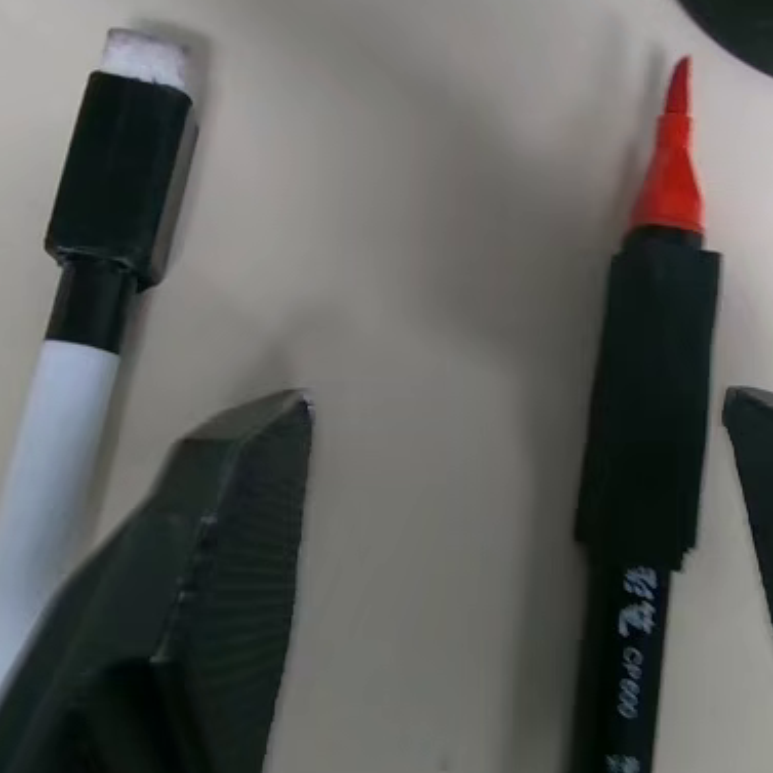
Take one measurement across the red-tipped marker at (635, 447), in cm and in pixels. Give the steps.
Actual size ~ 1.6 cm
Edge pixels: (585, 442), (703, 455)
Size in the image = sqrt((703 - 585)**2 + (455 - 442)**2) = 119 px
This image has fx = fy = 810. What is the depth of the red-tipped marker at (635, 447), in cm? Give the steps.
Distance from the camera = focal length * actual size / size in the image = 810 * 1.6 / 119 = 10.9 cm
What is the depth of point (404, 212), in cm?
11.6
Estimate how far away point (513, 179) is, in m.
0.12
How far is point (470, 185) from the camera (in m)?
0.12
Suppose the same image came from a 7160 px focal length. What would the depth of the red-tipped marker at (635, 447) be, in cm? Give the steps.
Distance from the camera = focal length * actual size / size in the image = 7160 * 1.6 / 119 = 96.3 cm
